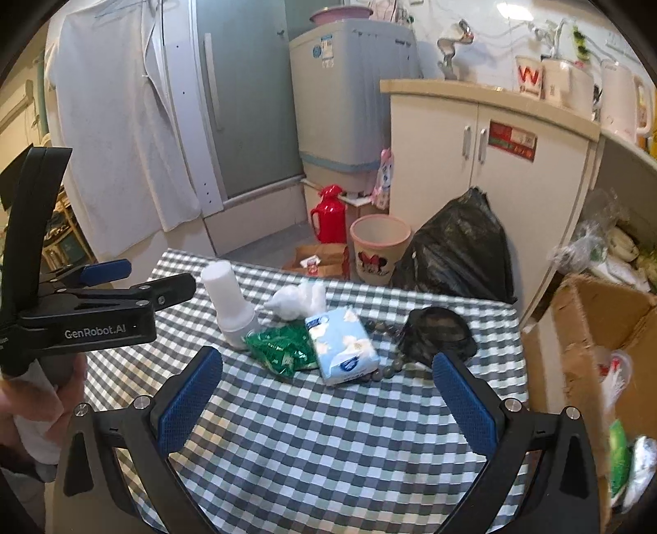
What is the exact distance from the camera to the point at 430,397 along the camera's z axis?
0.203 metres

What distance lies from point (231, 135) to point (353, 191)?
65.6cm

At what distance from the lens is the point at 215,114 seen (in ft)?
3.031

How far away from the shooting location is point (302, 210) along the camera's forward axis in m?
1.477

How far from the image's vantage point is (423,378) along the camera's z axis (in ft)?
0.722

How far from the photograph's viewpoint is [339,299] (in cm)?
30.9

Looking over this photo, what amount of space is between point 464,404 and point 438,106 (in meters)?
0.826

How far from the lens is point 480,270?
1.994ft

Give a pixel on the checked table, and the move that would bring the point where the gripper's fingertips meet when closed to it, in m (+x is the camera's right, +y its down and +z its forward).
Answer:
[311, 443], offset (-0.015, 0.105, 0.052)

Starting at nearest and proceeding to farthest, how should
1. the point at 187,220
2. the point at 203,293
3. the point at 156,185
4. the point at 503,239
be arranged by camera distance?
the point at 203,293
the point at 503,239
the point at 156,185
the point at 187,220

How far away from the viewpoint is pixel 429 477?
0.473ft

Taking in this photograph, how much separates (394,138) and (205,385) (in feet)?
3.153

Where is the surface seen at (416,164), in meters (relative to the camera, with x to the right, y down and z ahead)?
(0.310, -0.393, 0.798)

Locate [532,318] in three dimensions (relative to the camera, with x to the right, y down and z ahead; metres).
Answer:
(0.723, 0.150, 0.675)

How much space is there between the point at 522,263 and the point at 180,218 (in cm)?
136.2

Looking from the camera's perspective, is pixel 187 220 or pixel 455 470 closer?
pixel 455 470

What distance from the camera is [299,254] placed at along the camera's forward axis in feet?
2.816

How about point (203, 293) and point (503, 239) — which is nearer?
point (203, 293)
